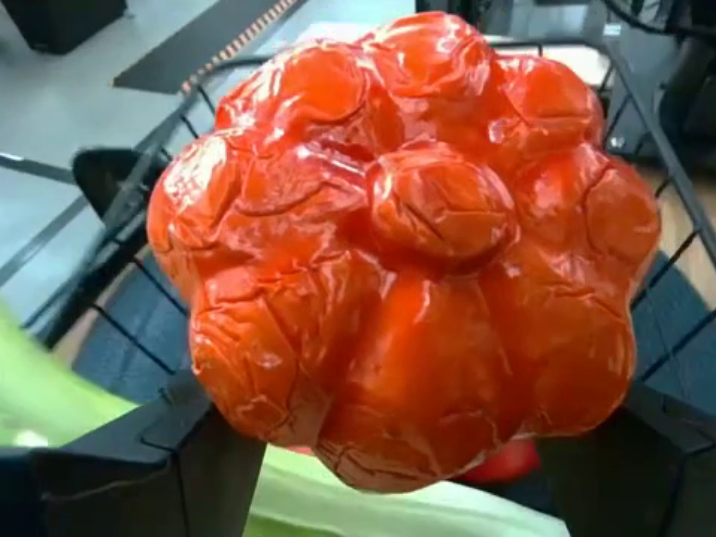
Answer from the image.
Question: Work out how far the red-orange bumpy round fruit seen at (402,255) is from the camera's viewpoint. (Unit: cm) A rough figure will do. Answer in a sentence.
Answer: It's roughly 7cm from the lens.

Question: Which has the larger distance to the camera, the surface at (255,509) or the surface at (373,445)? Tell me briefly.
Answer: The surface at (255,509), by depth.

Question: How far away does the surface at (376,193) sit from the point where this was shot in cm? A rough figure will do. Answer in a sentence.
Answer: The depth is 7cm.

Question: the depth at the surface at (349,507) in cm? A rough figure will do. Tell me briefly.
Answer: 14cm or so.

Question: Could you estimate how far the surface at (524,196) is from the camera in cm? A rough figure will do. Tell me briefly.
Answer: Looks like 7cm.

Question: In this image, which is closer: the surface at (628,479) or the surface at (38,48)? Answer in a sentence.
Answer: The nearer one is the surface at (628,479).

